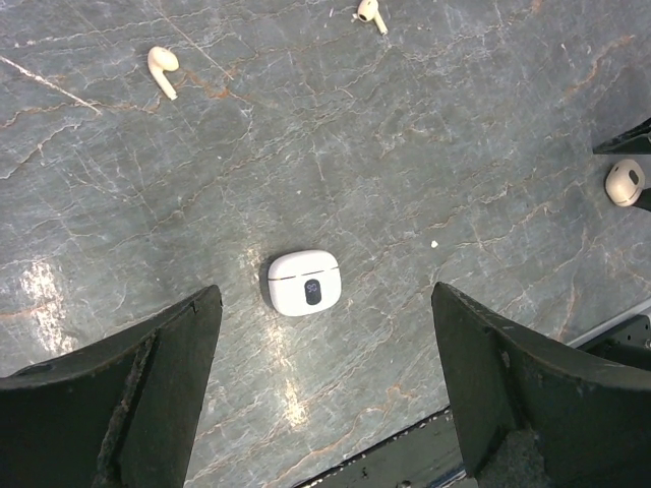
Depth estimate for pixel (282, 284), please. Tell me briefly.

Maybe 0.275 metres.

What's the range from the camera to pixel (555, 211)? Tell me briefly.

Roughly 0.434 metres from the viewpoint.

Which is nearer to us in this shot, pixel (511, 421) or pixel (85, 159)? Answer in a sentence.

Pixel (511, 421) is closer.

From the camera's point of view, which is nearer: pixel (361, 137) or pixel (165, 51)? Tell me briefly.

pixel (165, 51)

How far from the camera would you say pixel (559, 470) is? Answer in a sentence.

It's roughly 0.070 metres from the lens.

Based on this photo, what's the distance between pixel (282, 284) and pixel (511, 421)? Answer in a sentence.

I'd say 0.202 metres.

